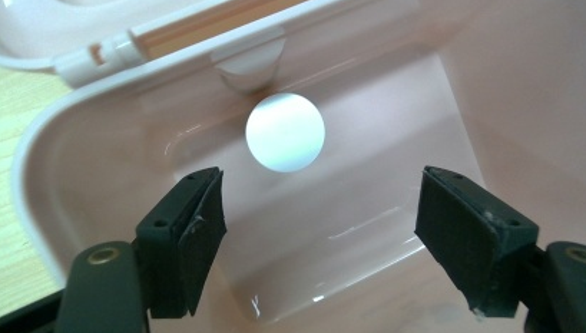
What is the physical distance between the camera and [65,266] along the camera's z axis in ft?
0.270

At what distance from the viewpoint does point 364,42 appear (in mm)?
209

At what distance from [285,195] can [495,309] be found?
152mm

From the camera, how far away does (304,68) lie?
0.674ft

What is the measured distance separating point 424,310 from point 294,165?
0.394 ft

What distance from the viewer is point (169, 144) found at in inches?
7.87

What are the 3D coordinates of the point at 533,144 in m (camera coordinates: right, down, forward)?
(0.146, -0.013, 0.188)

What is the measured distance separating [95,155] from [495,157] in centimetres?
23.8

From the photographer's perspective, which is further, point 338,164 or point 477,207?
point 338,164

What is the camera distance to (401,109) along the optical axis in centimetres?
22.2

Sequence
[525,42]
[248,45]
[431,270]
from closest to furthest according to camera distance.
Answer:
1. [248,45]
2. [525,42]
3. [431,270]

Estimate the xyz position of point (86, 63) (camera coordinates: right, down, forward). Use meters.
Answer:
(-0.050, -0.025, 0.074)

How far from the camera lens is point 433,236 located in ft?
0.306

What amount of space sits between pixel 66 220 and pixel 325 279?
17.4 cm

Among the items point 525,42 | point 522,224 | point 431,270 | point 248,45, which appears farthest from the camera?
point 431,270

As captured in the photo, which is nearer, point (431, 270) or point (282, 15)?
point (282, 15)

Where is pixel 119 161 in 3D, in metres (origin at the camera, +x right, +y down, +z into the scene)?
(-0.075, -0.002, 0.134)

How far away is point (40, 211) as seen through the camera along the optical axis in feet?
0.270

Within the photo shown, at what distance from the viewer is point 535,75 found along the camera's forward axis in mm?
172

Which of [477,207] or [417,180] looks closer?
[477,207]

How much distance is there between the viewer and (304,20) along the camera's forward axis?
90 mm

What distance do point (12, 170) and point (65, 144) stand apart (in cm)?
1.4

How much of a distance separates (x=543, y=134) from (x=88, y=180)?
0.230m
